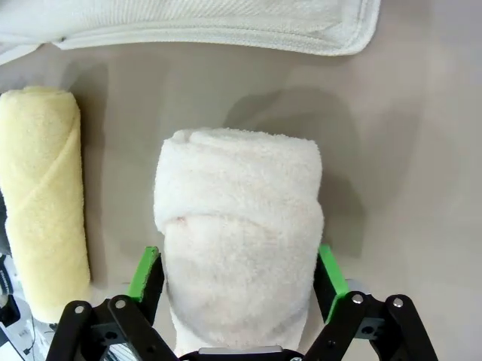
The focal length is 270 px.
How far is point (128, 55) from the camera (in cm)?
17.5
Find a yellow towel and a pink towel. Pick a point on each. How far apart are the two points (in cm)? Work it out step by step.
Yellow towel: at (41, 204), depth ≈ 17.1 cm
Pink towel: at (237, 226), depth ≈ 9.8 cm
Gap in the image plane ≈ 15.3 cm
Depth gap = 17.1 - 9.8 = 7.3 cm
Straight-line distance = sqrt(gap in the image plane^2 + depth gap^2) = sqrt(15.3^2 + 7.3^2) = 17.0 cm
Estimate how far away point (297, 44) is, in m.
0.12
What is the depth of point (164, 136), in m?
0.18
